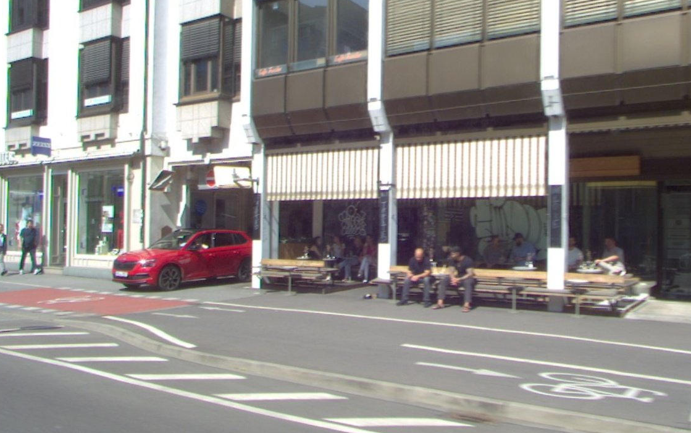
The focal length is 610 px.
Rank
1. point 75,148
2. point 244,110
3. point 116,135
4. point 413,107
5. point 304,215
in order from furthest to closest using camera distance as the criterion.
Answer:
point 304,215
point 75,148
point 116,135
point 244,110
point 413,107

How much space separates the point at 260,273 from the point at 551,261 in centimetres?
756

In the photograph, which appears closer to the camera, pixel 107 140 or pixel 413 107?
pixel 413 107

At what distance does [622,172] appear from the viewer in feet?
43.9

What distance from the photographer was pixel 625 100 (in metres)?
10.9

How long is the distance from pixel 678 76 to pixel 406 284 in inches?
252

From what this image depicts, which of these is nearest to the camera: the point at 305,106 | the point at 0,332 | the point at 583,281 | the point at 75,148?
the point at 0,332

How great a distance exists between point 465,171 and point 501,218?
2.76m

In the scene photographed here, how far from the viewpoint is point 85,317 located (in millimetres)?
11039

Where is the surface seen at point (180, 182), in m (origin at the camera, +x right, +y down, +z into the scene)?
(-5.07, -1.00, 19.21)

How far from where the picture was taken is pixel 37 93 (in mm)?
22098

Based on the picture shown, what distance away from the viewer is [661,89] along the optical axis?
1038 centimetres

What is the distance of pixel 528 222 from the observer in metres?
14.7

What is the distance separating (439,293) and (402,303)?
0.93 meters

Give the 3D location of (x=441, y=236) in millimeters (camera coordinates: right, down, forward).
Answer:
(2626, 524, 16370)

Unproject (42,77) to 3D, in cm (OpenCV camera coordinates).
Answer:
(-1178, -523, 2467)

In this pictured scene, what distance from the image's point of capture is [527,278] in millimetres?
12905

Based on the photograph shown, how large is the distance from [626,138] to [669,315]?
4167 mm

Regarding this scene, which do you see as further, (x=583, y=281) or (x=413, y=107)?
(x=413, y=107)

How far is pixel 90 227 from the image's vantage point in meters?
22.9

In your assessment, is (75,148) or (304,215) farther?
(304,215)

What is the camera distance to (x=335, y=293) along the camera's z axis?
14.7m

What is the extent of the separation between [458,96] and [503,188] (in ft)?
6.77
